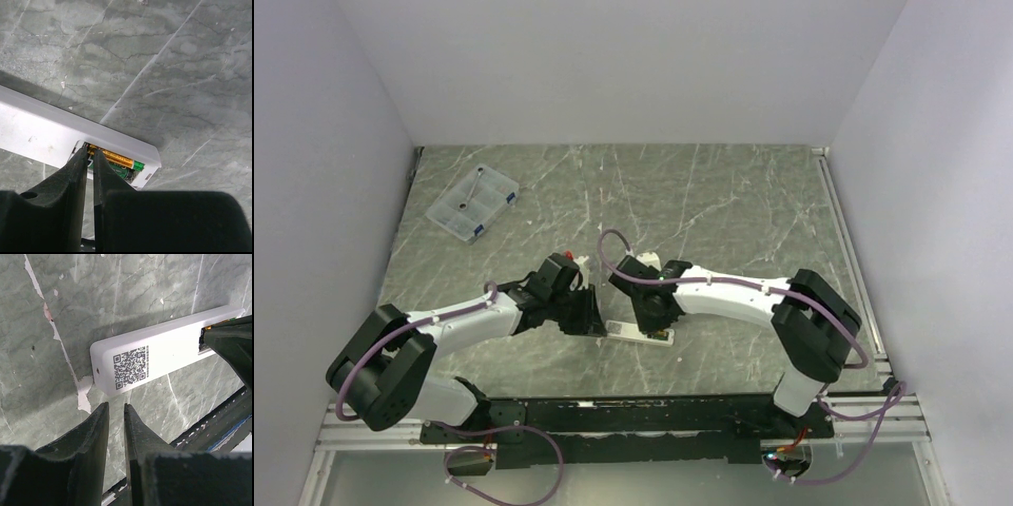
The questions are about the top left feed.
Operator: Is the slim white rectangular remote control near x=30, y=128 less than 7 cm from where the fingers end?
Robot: Yes.
